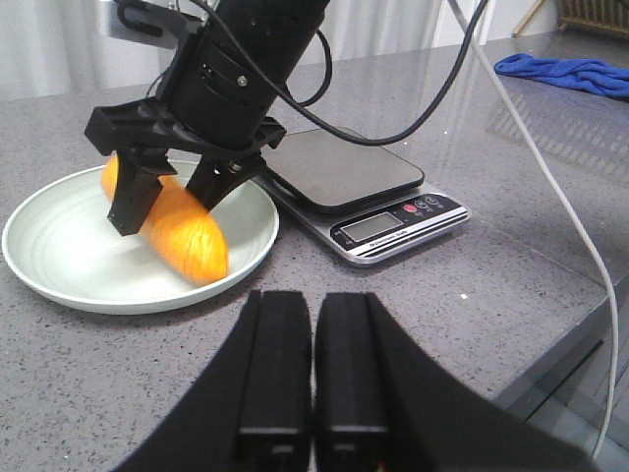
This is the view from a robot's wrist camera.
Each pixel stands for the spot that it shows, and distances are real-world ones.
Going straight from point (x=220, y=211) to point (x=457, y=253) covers 21.1 cm.
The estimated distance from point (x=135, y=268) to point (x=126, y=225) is 4.1 cm.
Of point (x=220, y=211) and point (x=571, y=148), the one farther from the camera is point (x=571, y=148).
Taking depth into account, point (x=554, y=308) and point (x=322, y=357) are 33.2 cm apart.
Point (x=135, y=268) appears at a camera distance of 35.6 cm.
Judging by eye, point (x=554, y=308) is 36.8 cm from the camera.
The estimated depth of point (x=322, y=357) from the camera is 9.3 cm.
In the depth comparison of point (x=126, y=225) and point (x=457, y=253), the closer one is point (x=126, y=225).
